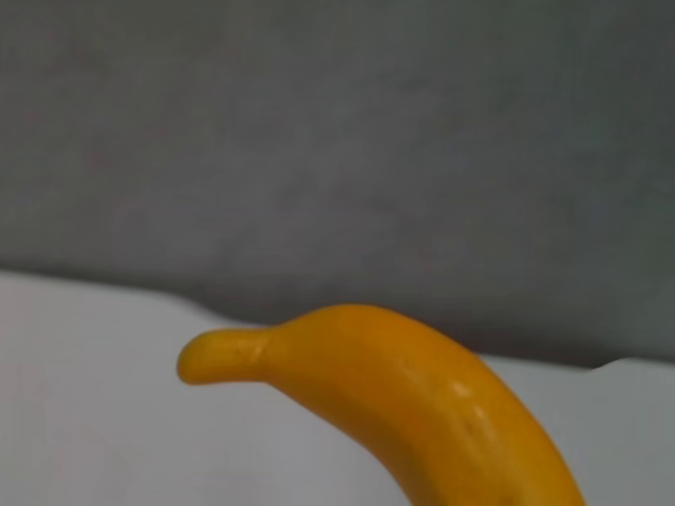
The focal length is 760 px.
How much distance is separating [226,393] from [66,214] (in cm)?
15.2

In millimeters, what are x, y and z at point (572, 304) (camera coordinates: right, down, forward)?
(187, 41, 605)

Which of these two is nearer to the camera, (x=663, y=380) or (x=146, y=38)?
(x=146, y=38)

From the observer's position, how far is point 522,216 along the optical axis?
544 mm

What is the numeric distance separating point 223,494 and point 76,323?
6.12 inches

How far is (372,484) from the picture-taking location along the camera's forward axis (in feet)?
1.545

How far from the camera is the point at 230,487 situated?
43.5cm

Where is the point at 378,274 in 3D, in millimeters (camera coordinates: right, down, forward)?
(30, 16, 555)

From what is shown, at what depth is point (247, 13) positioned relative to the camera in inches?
16.65

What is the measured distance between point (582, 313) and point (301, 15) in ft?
1.111

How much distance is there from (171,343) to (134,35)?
0.659 ft

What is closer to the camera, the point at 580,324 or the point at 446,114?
the point at 446,114

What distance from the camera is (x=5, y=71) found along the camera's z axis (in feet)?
1.398

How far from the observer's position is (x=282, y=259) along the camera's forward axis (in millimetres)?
532

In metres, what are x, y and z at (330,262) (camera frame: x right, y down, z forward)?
(-0.005, 0.007, 0.540)

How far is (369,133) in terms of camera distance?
1.580ft

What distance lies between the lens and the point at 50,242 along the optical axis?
0.497 m

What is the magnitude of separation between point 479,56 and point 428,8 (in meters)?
0.047

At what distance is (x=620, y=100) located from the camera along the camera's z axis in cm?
49.3

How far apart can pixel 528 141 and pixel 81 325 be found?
31.7 centimetres
